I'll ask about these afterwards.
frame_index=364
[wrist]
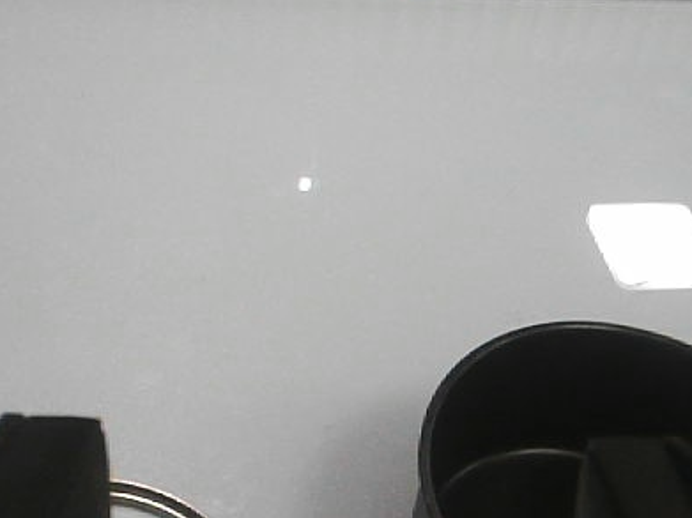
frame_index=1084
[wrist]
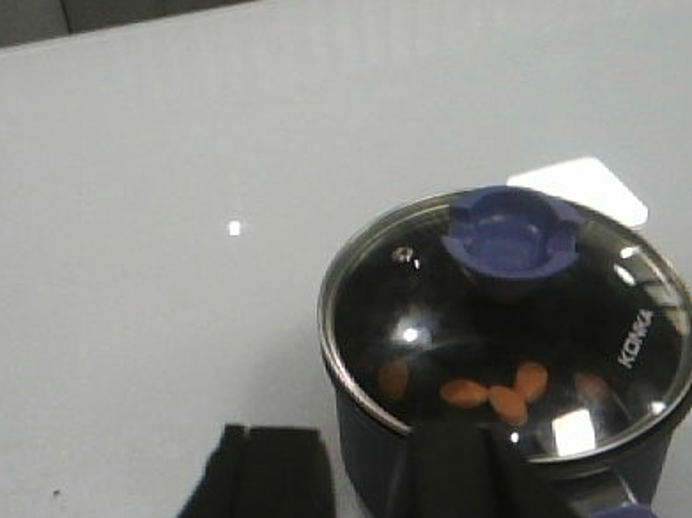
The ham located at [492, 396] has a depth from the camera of 36 cm.
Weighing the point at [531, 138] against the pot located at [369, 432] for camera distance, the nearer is the pot located at [369, 432].
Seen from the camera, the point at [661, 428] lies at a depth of 35 cm.
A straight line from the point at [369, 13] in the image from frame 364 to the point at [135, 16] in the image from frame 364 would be 21 cm long.
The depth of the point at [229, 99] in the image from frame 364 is 68 cm.
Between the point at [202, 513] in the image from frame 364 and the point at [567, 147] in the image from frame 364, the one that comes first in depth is the point at [202, 513] in the image from frame 364.
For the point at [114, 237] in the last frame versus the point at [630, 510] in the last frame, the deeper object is the point at [114, 237] in the last frame.
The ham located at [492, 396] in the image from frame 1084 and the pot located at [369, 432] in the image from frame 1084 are 5 cm apart.
